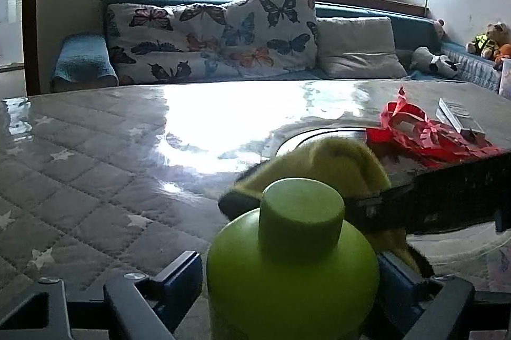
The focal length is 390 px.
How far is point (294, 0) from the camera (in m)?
1.97
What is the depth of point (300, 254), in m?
0.11
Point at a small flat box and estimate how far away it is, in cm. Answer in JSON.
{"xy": [459, 115], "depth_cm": 60.7}
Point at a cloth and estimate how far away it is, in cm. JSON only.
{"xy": [330, 162], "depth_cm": 19.4}
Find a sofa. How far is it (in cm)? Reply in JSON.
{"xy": [235, 41], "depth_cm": 184.0}
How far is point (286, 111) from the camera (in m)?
0.56
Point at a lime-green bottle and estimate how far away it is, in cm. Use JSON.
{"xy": [293, 278], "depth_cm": 11.2}
